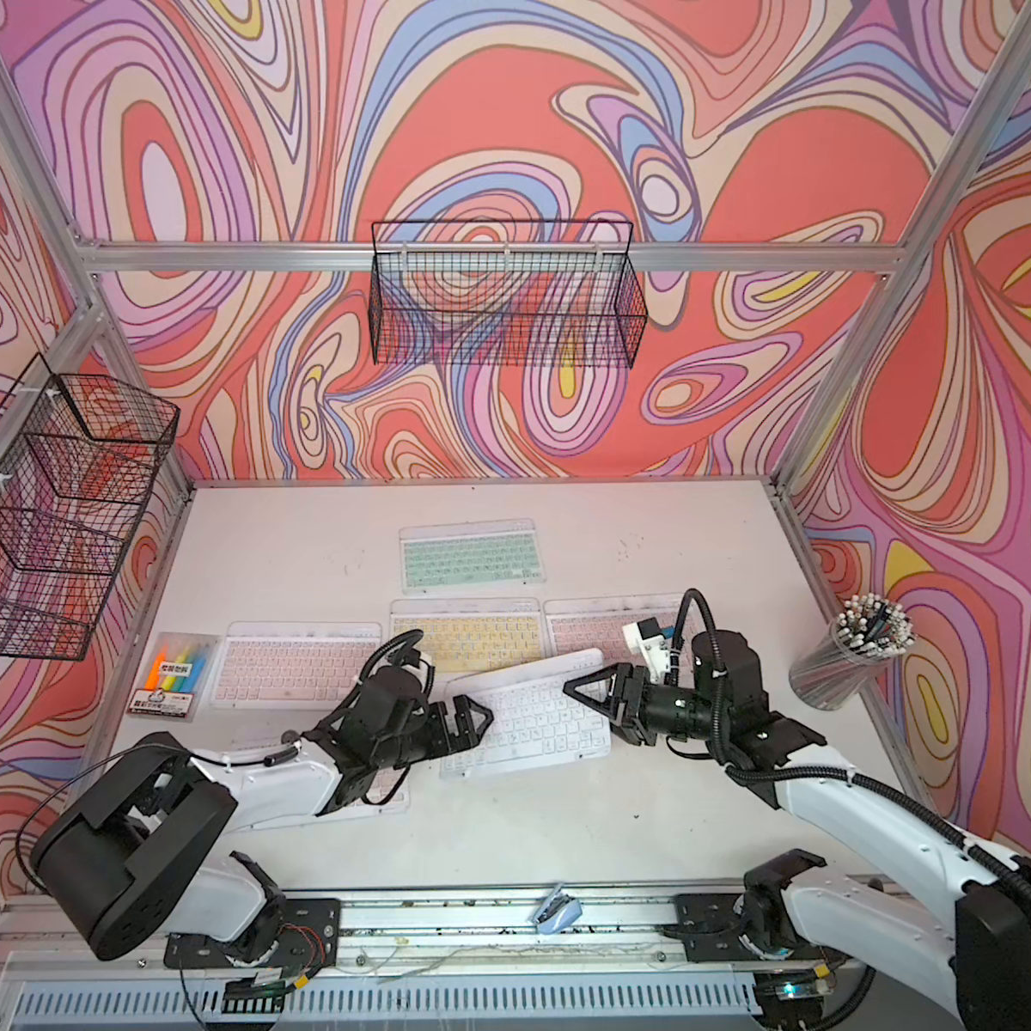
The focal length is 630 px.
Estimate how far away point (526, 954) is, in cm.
74.3
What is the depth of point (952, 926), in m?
0.433
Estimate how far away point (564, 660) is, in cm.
86.8
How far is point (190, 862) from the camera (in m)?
0.448
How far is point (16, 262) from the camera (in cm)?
80.4
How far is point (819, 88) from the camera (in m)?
0.774
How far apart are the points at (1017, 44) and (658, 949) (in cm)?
112.2
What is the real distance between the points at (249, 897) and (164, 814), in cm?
18.6
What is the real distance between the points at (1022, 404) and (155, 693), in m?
1.185
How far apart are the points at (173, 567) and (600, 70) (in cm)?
97.8
